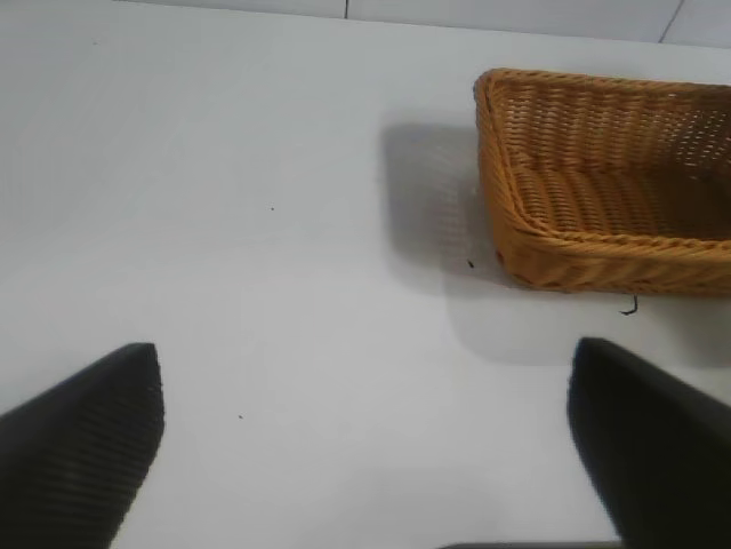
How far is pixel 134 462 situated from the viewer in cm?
11.1

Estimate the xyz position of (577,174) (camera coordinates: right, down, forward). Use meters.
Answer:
(0.184, -0.076, 0.532)

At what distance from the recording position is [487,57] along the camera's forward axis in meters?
0.65

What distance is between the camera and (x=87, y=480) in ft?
0.31

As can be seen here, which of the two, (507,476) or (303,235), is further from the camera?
(303,235)

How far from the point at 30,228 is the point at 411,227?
11.28 inches

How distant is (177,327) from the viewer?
0.40m

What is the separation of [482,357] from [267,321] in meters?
0.15

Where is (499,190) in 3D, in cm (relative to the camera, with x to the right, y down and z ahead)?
(8.6, -4.6, 39.9)

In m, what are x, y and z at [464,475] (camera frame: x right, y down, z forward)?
(0.056, 0.131, 0.359)

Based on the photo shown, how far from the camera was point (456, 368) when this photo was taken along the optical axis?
1.318 feet

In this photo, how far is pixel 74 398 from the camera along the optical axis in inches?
3.67

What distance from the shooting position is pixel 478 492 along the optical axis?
35.4 centimetres

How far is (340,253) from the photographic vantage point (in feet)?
1.49

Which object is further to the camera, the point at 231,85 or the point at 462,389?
the point at 231,85

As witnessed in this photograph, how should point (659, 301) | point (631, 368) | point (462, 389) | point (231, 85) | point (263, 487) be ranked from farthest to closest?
point (231, 85)
point (659, 301)
point (462, 389)
point (263, 487)
point (631, 368)

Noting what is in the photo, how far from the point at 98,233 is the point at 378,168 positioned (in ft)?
0.76

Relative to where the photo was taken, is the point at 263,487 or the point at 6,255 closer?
the point at 263,487

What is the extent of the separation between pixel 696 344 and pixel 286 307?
0.30 meters

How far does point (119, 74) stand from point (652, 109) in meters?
0.48

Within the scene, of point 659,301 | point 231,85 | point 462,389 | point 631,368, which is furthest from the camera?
point 231,85

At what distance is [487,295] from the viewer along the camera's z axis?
1.453 ft

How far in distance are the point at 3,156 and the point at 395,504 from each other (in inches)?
16.04
